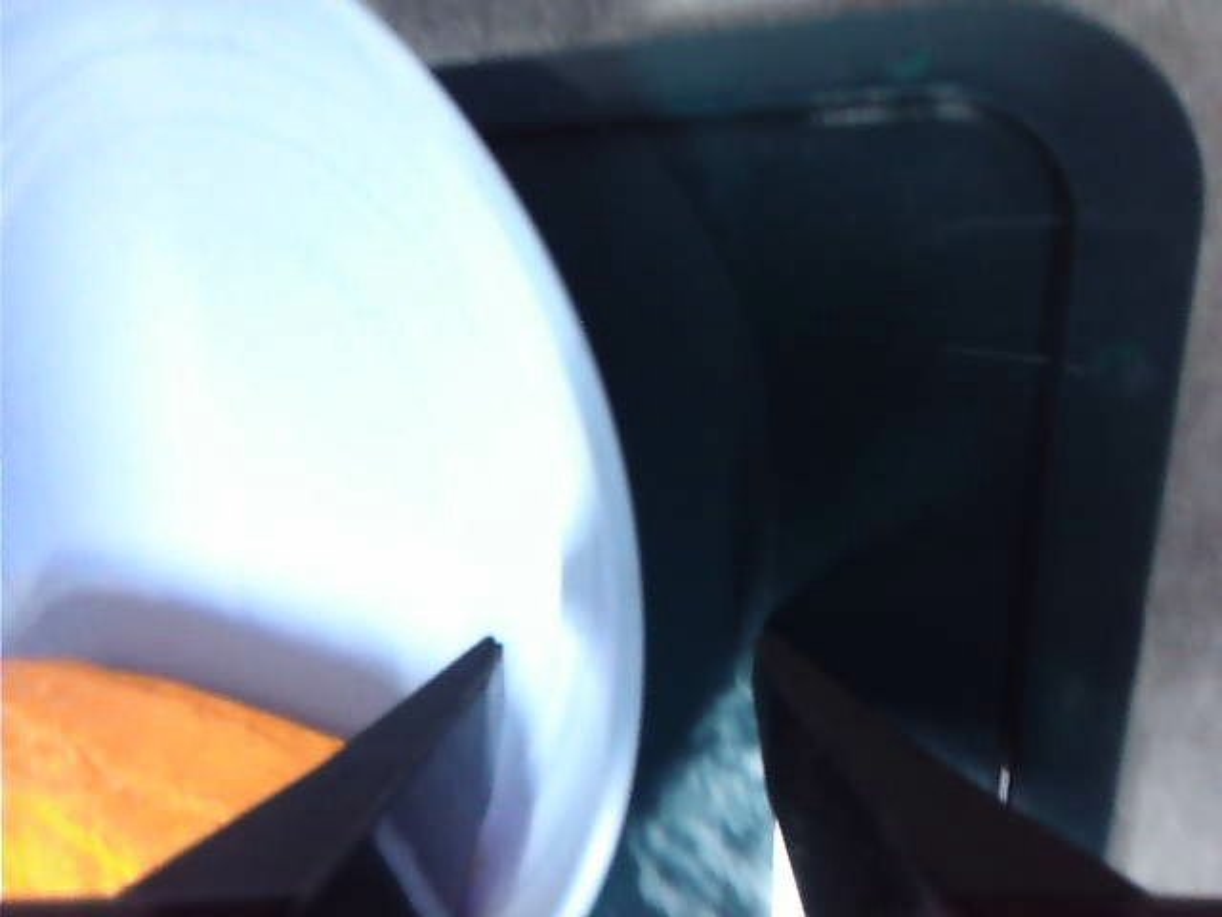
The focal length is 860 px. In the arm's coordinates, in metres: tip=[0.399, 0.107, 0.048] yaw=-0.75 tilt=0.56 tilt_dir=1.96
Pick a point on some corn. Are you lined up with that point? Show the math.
Corn: at (115, 765)
Going straight down, the gripper lands at: (648, 652)
Offset right in the image: about -0.087 m
Offset up in the image: about -0.027 m
Image right, in the arm's axes = (cos(yaw), sin(yaw)) = (cos(-0.75), sin(-0.75)) = (0.732, -0.682)
Image up, in the arm's axes = (-sin(yaw), cos(yaw)) = (0.682, 0.732)
Move = offset right * image right + offset up * image up = -0.087 * (0.732, -0.682) + (-0.027) * (0.682, 0.732) = (-0.082, 0.040) m
New position = tip + move = (0.399, 0.107) + (-0.082, 0.040) = (0.317, 0.147) m
Distance to move = sqrt((-0.082)^2 + 0.040^2) = 0.091 m
Lined up (within 0.02 m)? 0.091 >= 0.02, so no
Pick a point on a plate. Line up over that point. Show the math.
Plate: at (287, 383)
Going straight down, the gripper lands at: (648, 652)
Offset right in the image: about -0.072 m
Offset up in the image: about 0.037 m
Image right, in the arm's axes = (cos(yaw), sin(yaw)) = (cos(-0.75), sin(-0.75)) = (0.732, -0.682)
Image up, in the arm's axes = (-sin(yaw), cos(yaw)) = (0.682, 0.732)
Move = offset right * image right + offset up * image up = -0.072 * (0.732, -0.682) + 0.037 * (0.682, 0.732) = (-0.027, 0.076) m
New position = tip + move = (0.399, 0.107) + (-0.027, 0.076) = (0.372, 0.183) m
Distance to move = sqrt((-0.027)^2 + 0.076^2) = 0.081 m
Lined up to begin with (within 0.02 m)? 0.081 >= 0.02, so no
